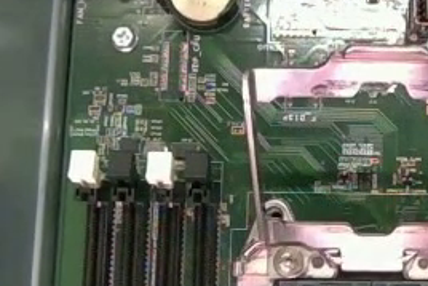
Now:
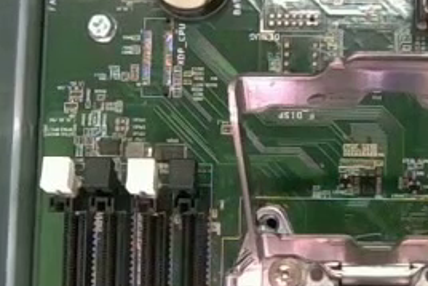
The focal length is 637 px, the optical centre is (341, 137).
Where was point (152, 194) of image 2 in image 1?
[169, 184]
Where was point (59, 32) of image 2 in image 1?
[86, 43]
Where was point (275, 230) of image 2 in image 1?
[280, 219]
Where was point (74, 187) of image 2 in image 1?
[98, 179]
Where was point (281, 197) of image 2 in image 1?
[285, 191]
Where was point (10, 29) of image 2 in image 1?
[43, 38]
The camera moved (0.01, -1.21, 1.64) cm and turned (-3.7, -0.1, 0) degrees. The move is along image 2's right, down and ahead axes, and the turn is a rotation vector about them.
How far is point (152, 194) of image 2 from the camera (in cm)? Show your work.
Match in image 1: (169, 184)
Lens distortion: small
Without the rotation = (169, 184) rotated by (3.7, 0.1, 0) degrees = (171, 143)
Disparity in y = 143 - 194 = -51 px
Pixels from centre = 143 - 137 = 6 px
Depth = (focal length · move down - pixels from centre · move ahead) / disparity = (637 · (-1.21) - 6 · 1.64) / (-51) = (-770.77 - 9.84) / (-51) = -780.61 / (-51) = 15.3 cm
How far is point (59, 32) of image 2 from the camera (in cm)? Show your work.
Match in image 1: (86, 43)
Lens distortion: small
Without the rotation = (86, 43) rotated by (3.7, 0.1, 0) degrees = (84, 1)
Disparity in y = 1 - 32 = -31 px
Pixels from centre = 1 - 137 = -136 px
Depth = (focal length · move down - pixels from centre · move ahead) / disparity = (637 · (-1.21) - (-136) · 1.64) / (-31) = (-770.77 - (-223.04)) / (-31) = -547.73 / (-31) = 17.7 cm
